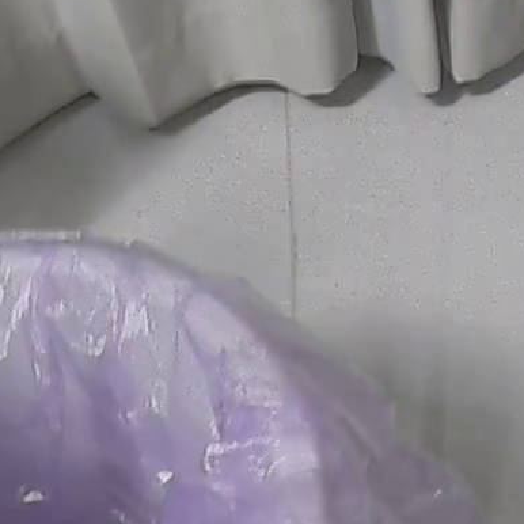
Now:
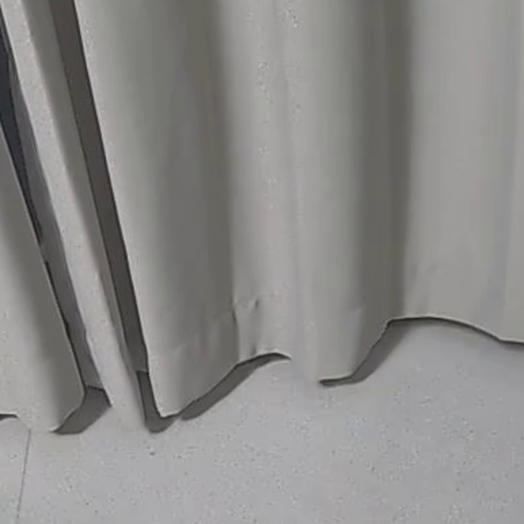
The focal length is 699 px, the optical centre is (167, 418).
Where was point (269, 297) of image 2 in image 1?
out of view
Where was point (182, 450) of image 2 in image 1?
[477, 124]
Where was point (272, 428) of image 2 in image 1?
out of view
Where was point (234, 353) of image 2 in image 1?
out of view
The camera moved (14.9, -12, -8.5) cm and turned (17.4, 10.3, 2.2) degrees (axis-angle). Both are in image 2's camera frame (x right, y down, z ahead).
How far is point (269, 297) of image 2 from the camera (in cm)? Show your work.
Match in image 1: out of view, so can't triangulate
Estimated depth ≈ 76.6 cm
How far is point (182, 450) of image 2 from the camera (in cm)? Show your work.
Match in image 1: (477, 124)
Lens distortion: too large to triangulate
Estimated depth ≈ 76.3 cm
